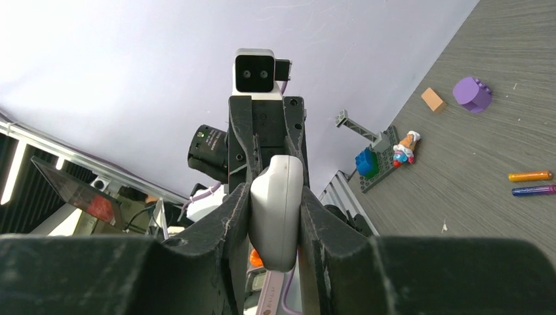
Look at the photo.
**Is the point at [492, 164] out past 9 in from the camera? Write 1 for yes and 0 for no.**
1

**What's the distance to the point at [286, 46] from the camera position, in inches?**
27.1 in.

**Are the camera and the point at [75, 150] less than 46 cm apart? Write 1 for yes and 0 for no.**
0

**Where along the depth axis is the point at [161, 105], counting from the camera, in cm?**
73.5 cm.

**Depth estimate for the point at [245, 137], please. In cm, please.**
24.1 cm.

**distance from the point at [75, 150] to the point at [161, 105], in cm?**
25.9 cm.

